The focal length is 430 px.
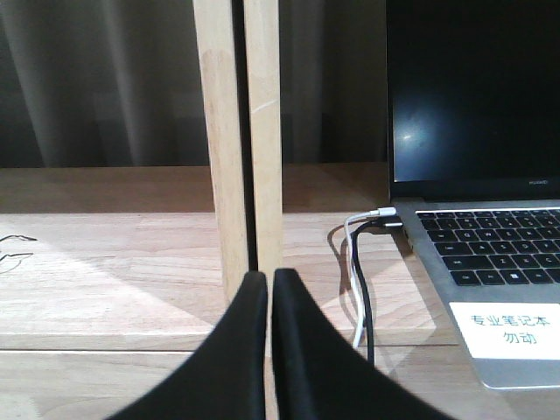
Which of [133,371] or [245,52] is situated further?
[133,371]

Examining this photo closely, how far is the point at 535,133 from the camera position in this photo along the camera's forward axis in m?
0.46

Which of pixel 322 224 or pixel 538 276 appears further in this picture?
pixel 322 224

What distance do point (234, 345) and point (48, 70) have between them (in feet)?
2.14

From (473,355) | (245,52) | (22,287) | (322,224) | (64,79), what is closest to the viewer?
(245,52)

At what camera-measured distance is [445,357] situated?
33.7 cm

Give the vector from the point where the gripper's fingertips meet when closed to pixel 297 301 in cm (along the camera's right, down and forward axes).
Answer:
(0.6, -0.6, -2.4)

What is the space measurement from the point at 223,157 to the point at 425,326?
201 mm

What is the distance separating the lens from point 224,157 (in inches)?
10.03

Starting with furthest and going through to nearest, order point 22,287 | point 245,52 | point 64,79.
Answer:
point 64,79
point 22,287
point 245,52

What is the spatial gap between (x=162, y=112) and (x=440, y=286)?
0.48m

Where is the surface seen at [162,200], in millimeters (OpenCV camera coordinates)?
(-128, 10, 512)

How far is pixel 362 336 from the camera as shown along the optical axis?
326 mm

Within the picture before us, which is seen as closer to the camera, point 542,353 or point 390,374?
point 542,353

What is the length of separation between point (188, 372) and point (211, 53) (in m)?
0.19

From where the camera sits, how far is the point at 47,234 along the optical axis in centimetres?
45.2

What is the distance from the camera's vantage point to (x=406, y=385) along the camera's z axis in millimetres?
353

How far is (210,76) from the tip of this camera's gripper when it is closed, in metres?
0.15

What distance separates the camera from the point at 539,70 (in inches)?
17.90

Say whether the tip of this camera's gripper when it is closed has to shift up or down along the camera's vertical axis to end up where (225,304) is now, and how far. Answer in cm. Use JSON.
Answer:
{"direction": "down", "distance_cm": 6.1}

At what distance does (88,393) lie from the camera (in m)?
0.36

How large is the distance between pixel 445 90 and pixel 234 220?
30.3 cm

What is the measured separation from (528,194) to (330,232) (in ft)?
0.72

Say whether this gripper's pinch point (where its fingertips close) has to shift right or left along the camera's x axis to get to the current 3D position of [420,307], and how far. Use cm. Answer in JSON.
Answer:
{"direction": "right", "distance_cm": 11.7}

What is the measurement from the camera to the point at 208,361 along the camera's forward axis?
74 mm

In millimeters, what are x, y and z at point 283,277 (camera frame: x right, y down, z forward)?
(3, 22, 111)

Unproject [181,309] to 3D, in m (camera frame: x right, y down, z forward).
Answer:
(-0.071, 0.094, 0.347)
